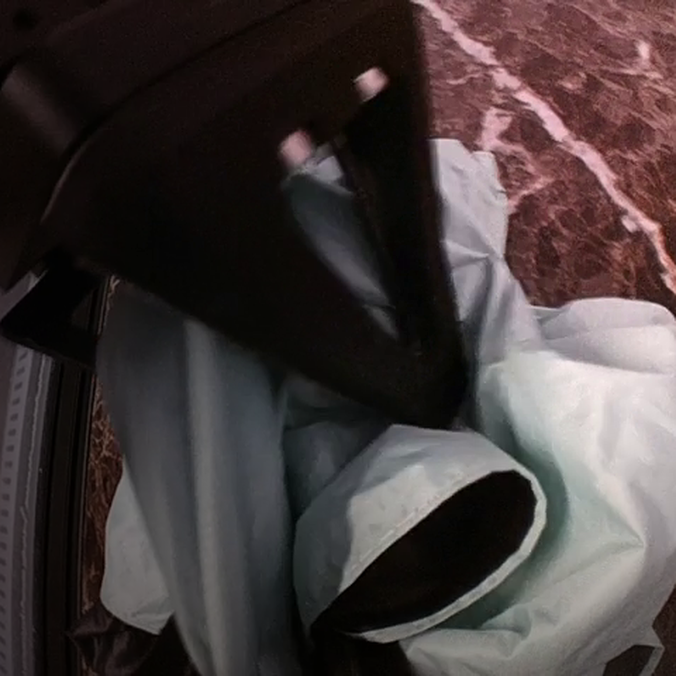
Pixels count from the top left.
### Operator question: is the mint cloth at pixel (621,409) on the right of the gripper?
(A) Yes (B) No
(A)

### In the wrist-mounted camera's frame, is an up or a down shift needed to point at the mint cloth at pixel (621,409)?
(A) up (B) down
(A)

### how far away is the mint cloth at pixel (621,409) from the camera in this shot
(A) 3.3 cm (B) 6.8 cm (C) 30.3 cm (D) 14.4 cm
(B)

